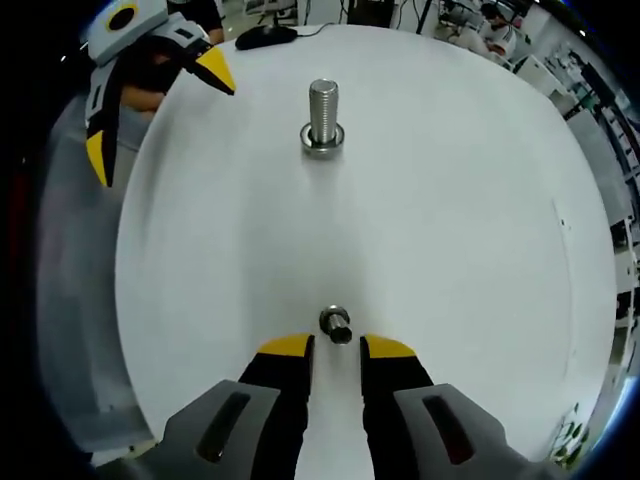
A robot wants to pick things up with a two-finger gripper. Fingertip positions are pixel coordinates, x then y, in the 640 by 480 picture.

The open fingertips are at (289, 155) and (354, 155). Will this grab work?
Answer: No

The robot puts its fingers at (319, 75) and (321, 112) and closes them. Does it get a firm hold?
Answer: No

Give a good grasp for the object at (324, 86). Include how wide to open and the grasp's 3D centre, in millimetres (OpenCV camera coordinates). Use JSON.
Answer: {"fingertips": [[295, 119], [352, 120]], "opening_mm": 41, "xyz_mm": [-3, -90, 134]}

